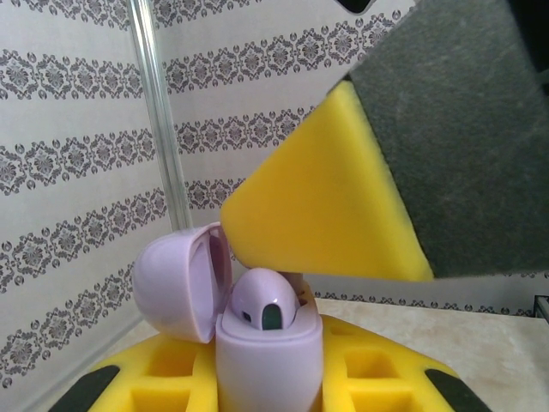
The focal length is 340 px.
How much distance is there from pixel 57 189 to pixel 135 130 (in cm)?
22.0

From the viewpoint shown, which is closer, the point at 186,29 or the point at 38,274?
the point at 38,274

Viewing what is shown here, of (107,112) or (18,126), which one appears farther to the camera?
(107,112)

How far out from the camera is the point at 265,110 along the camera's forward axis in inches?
26.85

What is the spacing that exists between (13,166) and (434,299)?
2.519 feet

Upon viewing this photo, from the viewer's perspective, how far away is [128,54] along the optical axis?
2.303 feet

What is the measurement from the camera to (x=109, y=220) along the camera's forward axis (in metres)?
0.657

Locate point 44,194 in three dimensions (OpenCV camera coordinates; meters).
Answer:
(-0.363, -0.023, 0.540)

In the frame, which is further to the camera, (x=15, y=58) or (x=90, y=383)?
(x=15, y=58)

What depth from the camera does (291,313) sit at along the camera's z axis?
0.060m

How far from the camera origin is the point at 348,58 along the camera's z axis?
23.46 inches

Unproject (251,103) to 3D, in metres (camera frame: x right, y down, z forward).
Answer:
(-0.035, -0.215, 0.688)

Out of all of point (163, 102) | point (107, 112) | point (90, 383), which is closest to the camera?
point (90, 383)

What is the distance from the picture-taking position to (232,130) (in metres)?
0.723

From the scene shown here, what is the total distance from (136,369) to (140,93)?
77.4cm

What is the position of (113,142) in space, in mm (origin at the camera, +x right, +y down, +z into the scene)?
(-308, -133, 667)

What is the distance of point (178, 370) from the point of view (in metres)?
0.069

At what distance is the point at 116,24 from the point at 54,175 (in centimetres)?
34.1

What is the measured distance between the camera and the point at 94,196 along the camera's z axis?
24.67 inches

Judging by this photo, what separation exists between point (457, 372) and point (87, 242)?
2.069ft

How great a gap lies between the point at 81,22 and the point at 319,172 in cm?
72.7

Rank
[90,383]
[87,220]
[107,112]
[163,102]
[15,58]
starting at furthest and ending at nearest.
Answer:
[163,102], [107,112], [87,220], [15,58], [90,383]

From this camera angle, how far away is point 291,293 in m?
0.063
